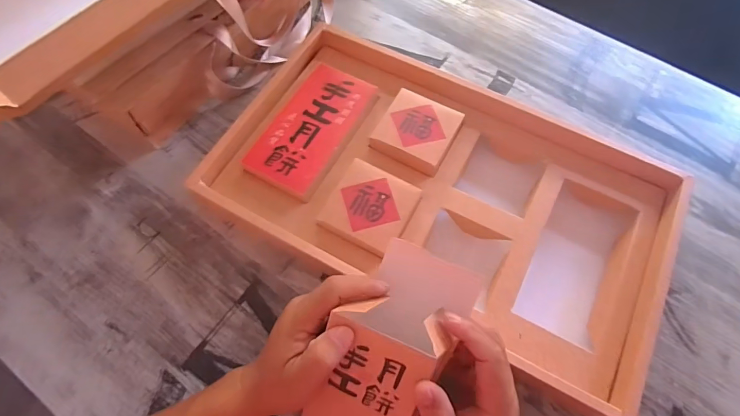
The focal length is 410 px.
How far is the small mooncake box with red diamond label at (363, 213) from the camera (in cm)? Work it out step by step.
Endpoints: (333, 189), (404, 226)
True size ~ 8.7 cm
Size in pixels = sqrt((404 - 333)**2 + (226 - 189)**2) = 80 px
Distance from the camera = focal length * true size / size in pixels = 410 * 8.7 / 80 = 44.6 cm
